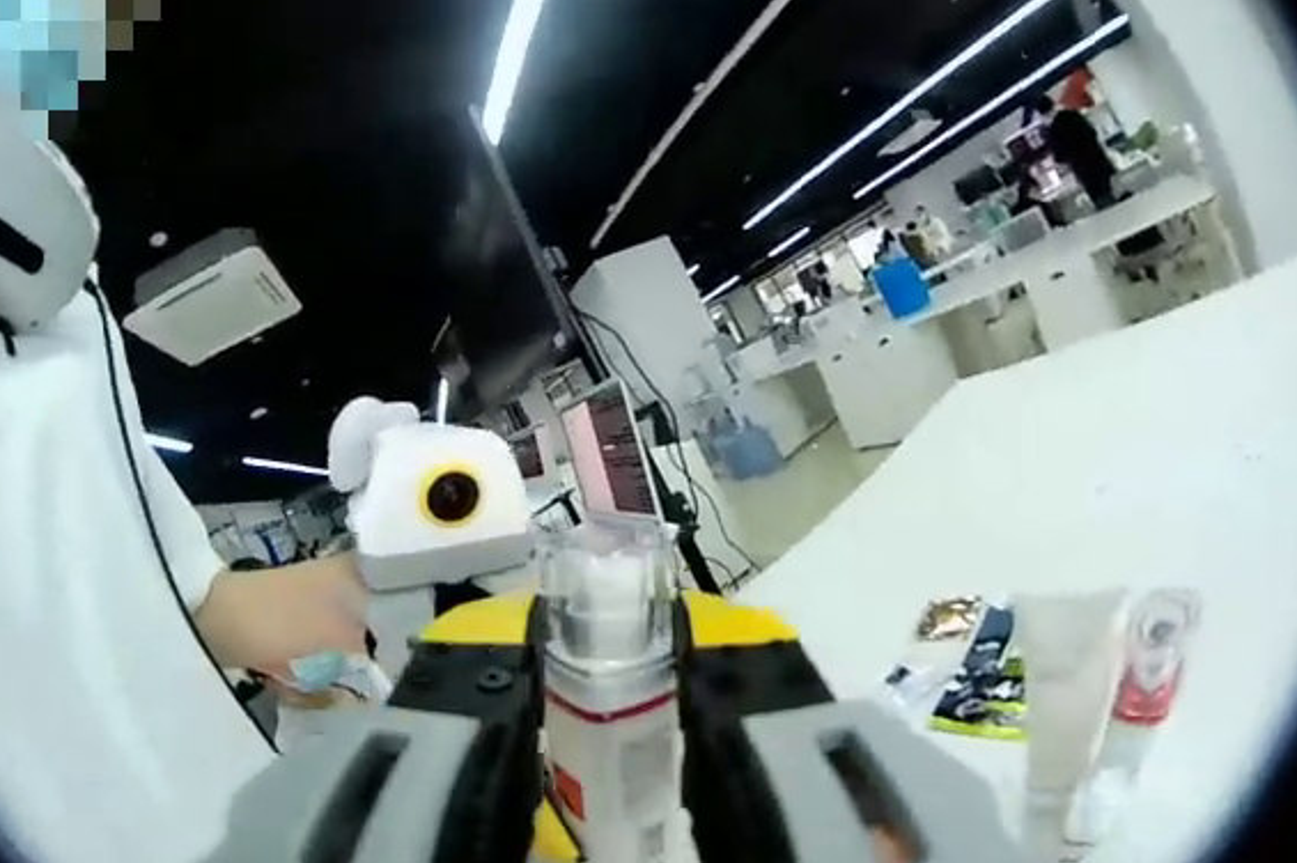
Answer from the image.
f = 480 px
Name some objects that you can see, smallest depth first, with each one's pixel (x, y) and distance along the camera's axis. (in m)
1. large black screen: [510, 320], 0.697 m
2. computer monitor: [609, 460], 0.809 m
3. computer monitor: [531, 448], 1.694 m
4. blue box: [901, 285], 2.530 m
5. white cabinet: [880, 384], 2.646 m
6. computer monitor: [983, 180], 3.567 m
7. white air conditioner: [921, 122], 3.992 m

